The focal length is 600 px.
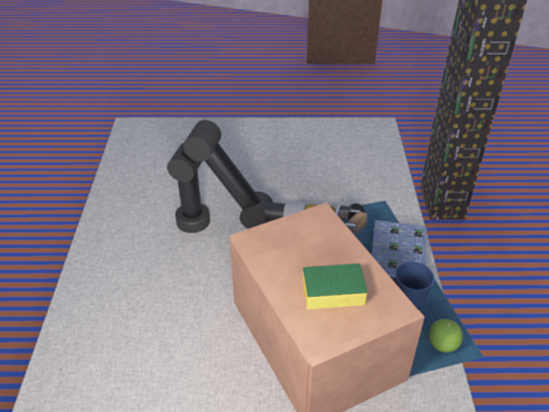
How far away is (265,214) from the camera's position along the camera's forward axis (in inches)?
53.26

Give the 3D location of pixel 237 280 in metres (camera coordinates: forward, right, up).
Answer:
(1.196, -0.074, -0.148)

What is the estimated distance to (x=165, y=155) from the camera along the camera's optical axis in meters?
1.67

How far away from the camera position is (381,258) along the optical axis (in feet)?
4.39

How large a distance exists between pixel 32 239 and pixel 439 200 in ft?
5.88

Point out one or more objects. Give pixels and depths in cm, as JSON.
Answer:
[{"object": "block", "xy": [359, 220], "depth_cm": 130.3}, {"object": "sponge", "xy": [334, 285], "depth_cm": 101.4}, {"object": "book", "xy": [398, 245], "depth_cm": 136.7}, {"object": "cup", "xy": [414, 280], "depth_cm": 126.4}]

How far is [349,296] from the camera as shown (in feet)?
3.31

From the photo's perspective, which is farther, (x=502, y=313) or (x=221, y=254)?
(x=502, y=313)

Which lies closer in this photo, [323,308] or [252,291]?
[323,308]

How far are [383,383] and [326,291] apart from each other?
23.1cm

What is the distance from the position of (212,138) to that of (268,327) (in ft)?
1.38

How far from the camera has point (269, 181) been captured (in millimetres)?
1586

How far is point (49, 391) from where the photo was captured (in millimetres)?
1125

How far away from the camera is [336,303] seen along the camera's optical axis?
40.08 inches

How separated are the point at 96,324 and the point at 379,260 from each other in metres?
0.62

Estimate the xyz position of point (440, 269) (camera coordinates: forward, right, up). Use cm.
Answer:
(249.7, 69.2, -26.4)

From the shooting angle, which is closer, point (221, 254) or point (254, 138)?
point (221, 254)

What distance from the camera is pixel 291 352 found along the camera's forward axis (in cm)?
100.6
